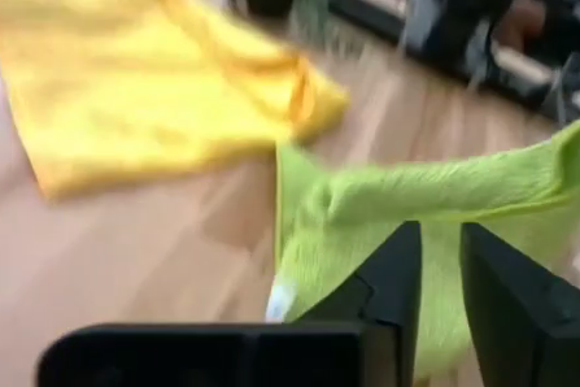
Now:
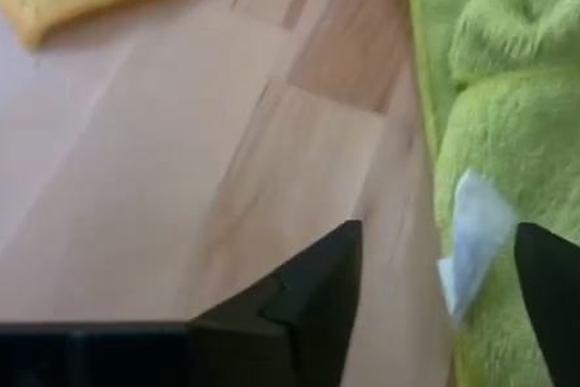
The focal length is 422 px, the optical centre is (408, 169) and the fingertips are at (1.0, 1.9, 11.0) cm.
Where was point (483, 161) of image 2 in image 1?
[295, 268]
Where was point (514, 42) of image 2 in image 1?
[318, 216]
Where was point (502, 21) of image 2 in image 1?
[315, 207]
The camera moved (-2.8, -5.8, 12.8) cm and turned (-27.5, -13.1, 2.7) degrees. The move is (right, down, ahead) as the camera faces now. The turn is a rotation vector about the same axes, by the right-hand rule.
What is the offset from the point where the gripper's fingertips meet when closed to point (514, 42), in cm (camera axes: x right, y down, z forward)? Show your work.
Match in image 1: (318, 216)
Lens distortion: small
Corrected for the turn = (318, 216) rotated by (27.5, 13.1, -2.7) degrees = (413, 8)
Shift in x = 413 - 514 = -101 px
Pixels from centre = 413 - 408 = 5 px
Depth = (focal length · move right - pixels from centre · move ahead) / shift = (422 · (-2.8) - 5 · 12.8) / (-101) = (-1181.6 - 64) / (-101) = -1245.6 / (-101) = 12.3 cm
Right of the camera = (x - centre x) · depth / focal length = (514 - 408) · 12.3 / 422 = 3.1 cm
Down from the camera = (y - centre y) · depth / focal length = (42 - 169) · 12.3 / 422 = -3.7 cm
From the fingertips = (right, down, depth) - fingertips = (3.1, -3.7, 12.3) - (1.0, 1.9, 11.0) = (2.1, -5.6, 1.3) cm
Between the fingers? no
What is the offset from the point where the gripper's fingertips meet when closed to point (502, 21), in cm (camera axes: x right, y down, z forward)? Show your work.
Match in image 1: (315, 207)
Lens distortion: small
Corrected for the turn = (315, 207) rotated by (27.5, 13.1, -2.7) degrees = (409, -1)
Shift in x = 409 - 502 = -93 px
Pixels from centre = 409 - 408 = 1 px
Depth = (focal length · move right - pixels from centre · move ahead) / shift = (422 · (-2.8) - 1 · 12.8) / (-93) = (-1181.6 - 12.8) / (-93) = -1194.4 / (-93) = 12.8 cm
Right of the camera = (x - centre x) · depth / focal length = (502 - 408) · 12.8 / 422 = 2.9 cm
Down from the camera = (y - centre y) · depth / focal length = (21 - 169) · 12.8 / 422 = -4.5 cm
From the fingertips = (right, down, depth) - fingertips = (2.9, -4.5, 12.8) - (1.0, 1.9, 11.0) = (1.9, -6.4, 1.8) cm
Between the fingers? no
